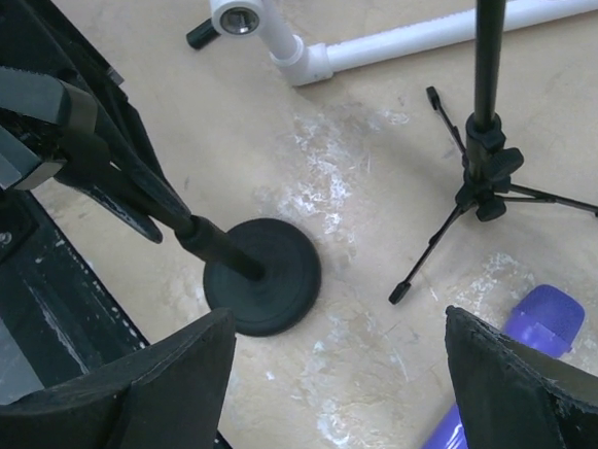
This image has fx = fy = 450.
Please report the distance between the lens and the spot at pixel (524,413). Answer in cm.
Approximately 7.8 cm.
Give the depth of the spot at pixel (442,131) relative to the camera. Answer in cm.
Approximately 40.4 cm.
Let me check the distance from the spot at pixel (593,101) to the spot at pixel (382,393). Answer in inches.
Approximately 12.2 in.
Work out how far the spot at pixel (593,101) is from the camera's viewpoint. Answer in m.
Approximately 0.363 m.
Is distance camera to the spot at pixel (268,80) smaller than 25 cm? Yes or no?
No.
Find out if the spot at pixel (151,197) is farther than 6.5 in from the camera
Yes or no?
Yes.
